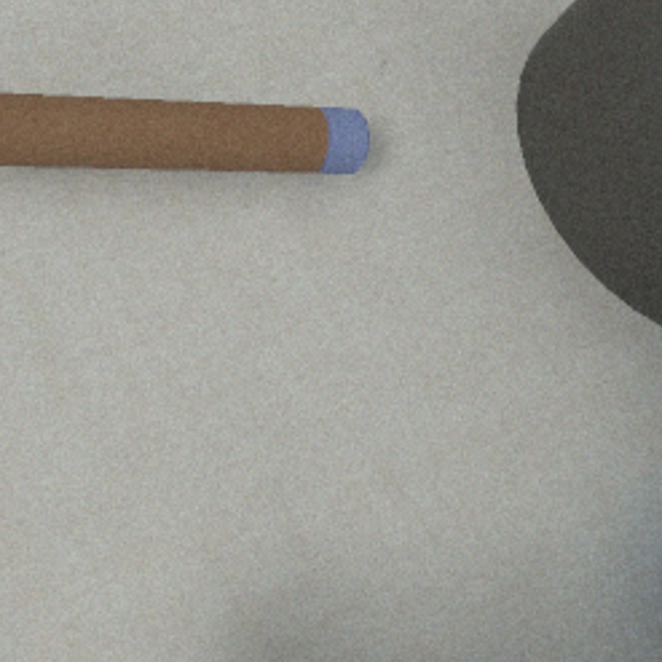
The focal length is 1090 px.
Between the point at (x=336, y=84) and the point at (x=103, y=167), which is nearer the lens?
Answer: the point at (x=103, y=167)
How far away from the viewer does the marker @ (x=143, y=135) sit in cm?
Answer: 23.7cm
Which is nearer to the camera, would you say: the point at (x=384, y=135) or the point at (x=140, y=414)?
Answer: the point at (x=140, y=414)
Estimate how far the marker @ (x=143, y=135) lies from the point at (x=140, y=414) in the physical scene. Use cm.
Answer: 6.1cm
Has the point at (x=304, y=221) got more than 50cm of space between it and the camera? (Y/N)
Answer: N
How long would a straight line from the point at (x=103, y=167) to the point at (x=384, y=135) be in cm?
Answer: 7.9cm
